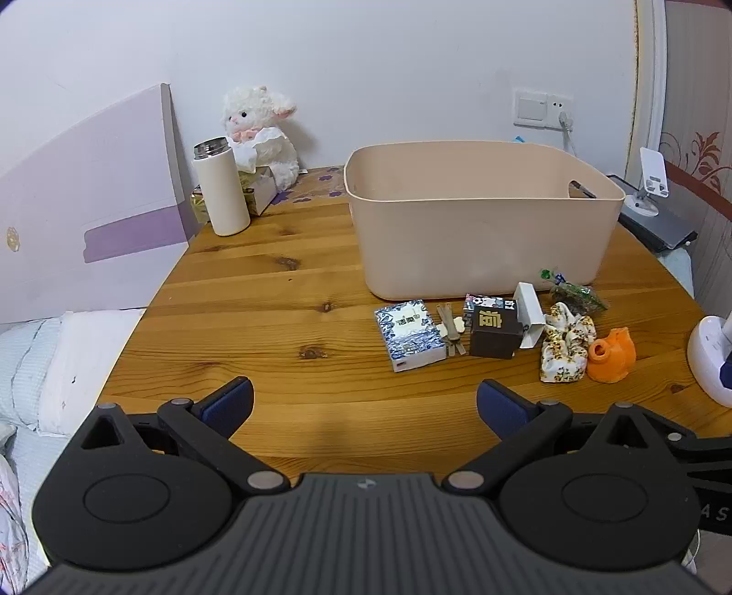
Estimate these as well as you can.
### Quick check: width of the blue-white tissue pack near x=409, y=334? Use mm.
Around 49 millimetres across.

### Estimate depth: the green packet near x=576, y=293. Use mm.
Close to 288 millimetres.

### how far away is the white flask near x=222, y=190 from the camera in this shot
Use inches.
It's 19.0 inches away.

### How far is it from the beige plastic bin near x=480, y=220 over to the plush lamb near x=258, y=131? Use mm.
Roughly 517 millimetres in a straight line.

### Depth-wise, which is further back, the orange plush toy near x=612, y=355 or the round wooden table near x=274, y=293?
The round wooden table is the farther one.

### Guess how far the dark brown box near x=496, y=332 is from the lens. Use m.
About 0.276 metres from the camera.

